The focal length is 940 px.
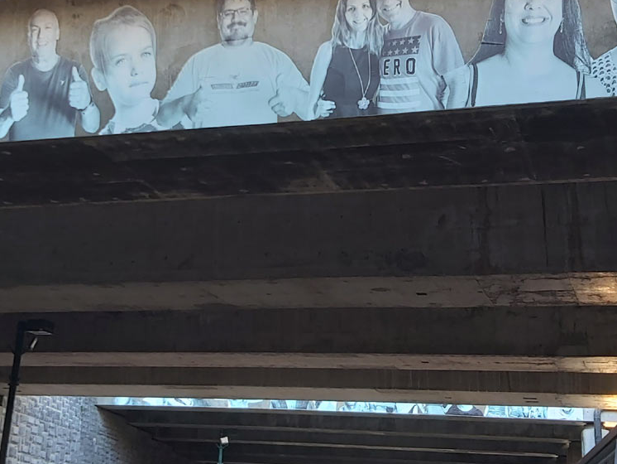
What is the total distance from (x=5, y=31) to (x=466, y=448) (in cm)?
2191

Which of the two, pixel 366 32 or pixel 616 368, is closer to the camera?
pixel 366 32

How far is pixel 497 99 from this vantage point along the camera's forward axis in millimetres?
7183

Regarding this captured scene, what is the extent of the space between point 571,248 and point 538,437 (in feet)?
51.7

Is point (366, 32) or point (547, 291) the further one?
point (547, 291)

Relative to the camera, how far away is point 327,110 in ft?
25.0

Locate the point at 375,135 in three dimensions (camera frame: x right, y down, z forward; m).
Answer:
(0.55, -0.80, 7.78)

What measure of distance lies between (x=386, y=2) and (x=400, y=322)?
7.01 meters

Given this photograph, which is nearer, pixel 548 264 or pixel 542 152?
pixel 542 152

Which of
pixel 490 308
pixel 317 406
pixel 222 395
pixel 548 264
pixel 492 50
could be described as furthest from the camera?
pixel 317 406

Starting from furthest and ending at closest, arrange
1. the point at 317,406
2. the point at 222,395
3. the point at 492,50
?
the point at 317,406, the point at 222,395, the point at 492,50

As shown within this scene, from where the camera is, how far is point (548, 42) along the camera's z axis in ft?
23.7

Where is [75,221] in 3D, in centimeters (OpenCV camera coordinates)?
(-303, -14, 1221)

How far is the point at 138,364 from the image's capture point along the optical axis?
17.3 meters

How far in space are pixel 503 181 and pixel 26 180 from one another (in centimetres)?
460

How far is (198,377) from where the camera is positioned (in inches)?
759

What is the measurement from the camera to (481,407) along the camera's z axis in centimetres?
2320

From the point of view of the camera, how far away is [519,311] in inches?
529

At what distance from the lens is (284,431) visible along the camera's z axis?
27.5 m

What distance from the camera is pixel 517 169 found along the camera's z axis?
835cm

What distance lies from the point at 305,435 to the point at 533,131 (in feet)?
72.1

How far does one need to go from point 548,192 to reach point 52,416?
16948 mm

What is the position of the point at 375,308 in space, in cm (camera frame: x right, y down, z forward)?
(97, 110, 1386)
